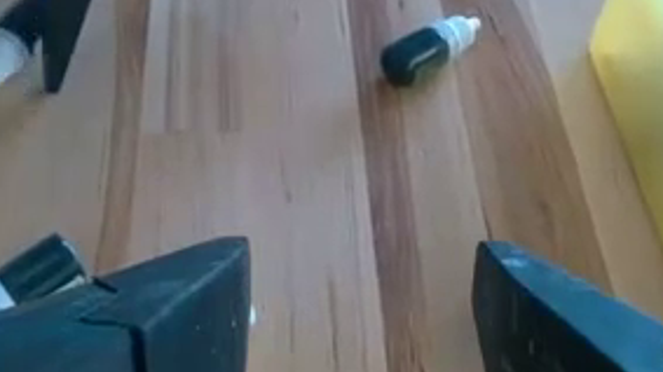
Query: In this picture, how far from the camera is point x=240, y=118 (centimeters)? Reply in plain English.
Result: Point x=240, y=118 sits about 30.0 centimeters away.
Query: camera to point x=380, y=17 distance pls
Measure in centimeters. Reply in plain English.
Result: It's 33.9 centimeters away.
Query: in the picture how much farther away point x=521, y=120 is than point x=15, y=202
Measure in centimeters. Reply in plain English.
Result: Point x=521, y=120 is 5.4 centimeters farther back.
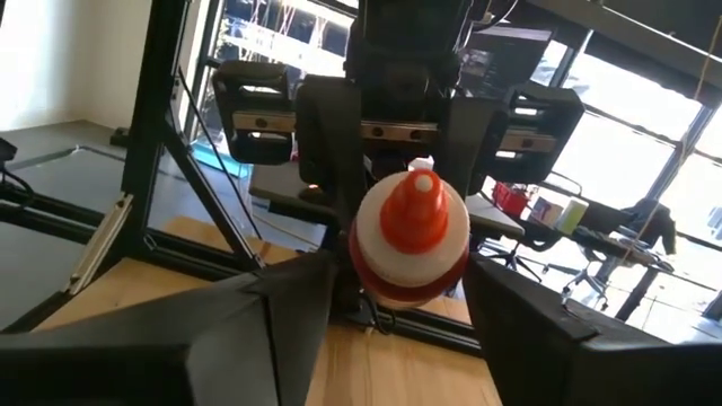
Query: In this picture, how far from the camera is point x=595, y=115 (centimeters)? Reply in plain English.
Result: Point x=595, y=115 sits about 345.0 centimeters away.
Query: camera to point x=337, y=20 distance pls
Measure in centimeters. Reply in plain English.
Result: It's 330.2 centimeters away.
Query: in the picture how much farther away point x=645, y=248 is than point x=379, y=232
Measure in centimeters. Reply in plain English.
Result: Point x=645, y=248 is 259.1 centimeters farther back.
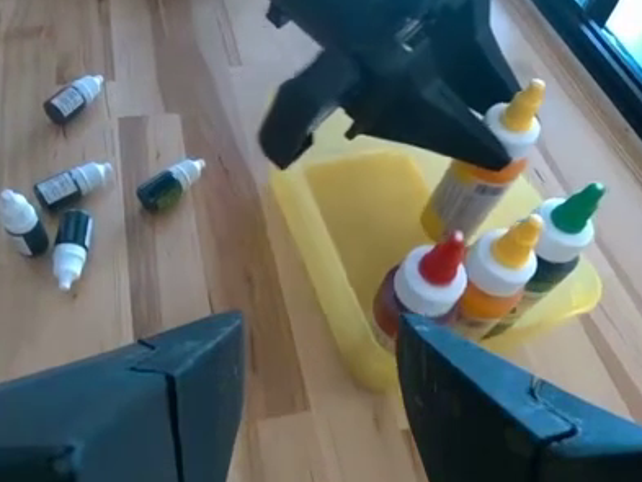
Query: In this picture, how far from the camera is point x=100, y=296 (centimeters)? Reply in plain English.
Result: Point x=100, y=296 sits about 29.3 centimeters away.
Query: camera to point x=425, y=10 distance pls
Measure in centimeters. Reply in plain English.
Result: It's 25.8 centimeters away.
